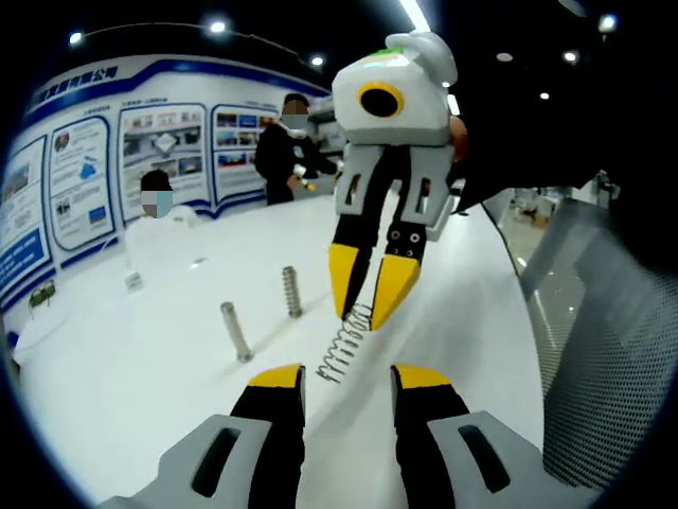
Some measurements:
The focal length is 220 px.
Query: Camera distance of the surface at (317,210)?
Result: 96.0 centimetres
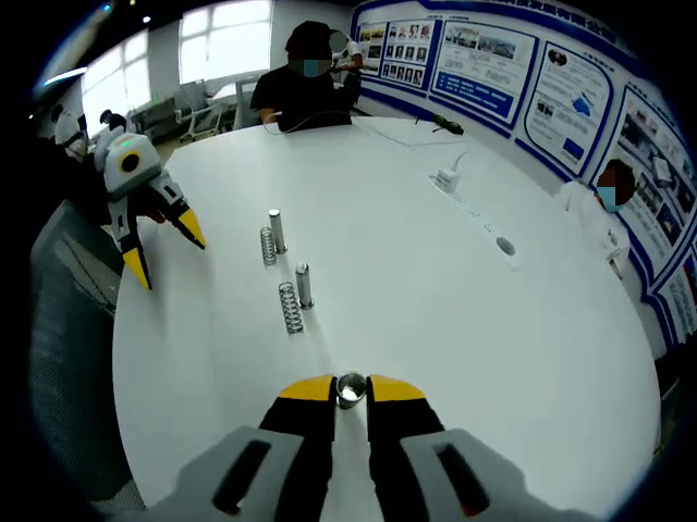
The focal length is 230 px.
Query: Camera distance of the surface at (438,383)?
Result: 18.5 centimetres
